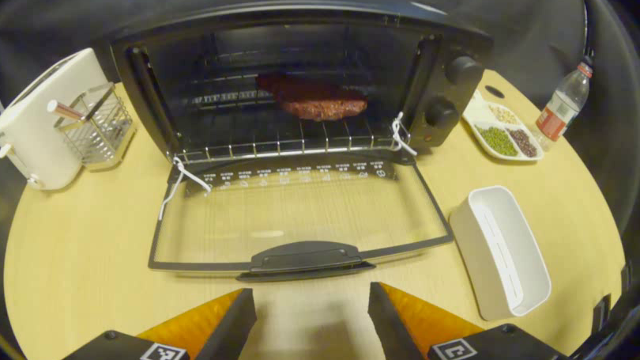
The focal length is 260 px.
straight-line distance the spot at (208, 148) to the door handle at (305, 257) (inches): 5.8
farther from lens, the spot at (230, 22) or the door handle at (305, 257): door handle at (305, 257)
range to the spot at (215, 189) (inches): 9.6
